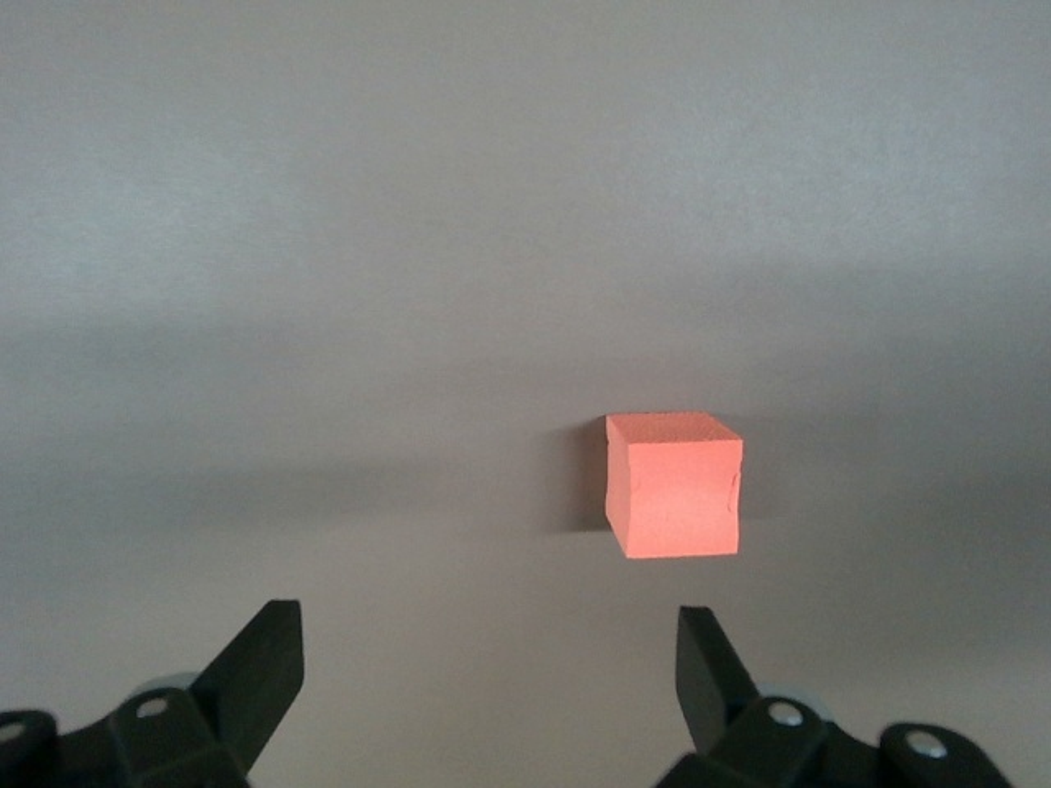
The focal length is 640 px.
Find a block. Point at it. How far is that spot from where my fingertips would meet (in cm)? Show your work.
Where the fingertips would meet: at (490, 641), depth: about 16.4 cm
Block: at (674, 463), depth: about 31.6 cm
Forward = object depth - fingertip depth = 31.6 - 16.4 = 15.2 cm
Right of the fingertips: about 8.2 cm
Down from the fingertips: about -3.1 cm
Straight-line distance = sqrt(forward^2 + right^2 + down^2) = sqrt(15.2^2 + 8.2^2 + (-3.1)^2) = 17.5 cm
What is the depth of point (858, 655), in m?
0.414
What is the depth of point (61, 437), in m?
0.360
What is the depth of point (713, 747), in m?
0.092
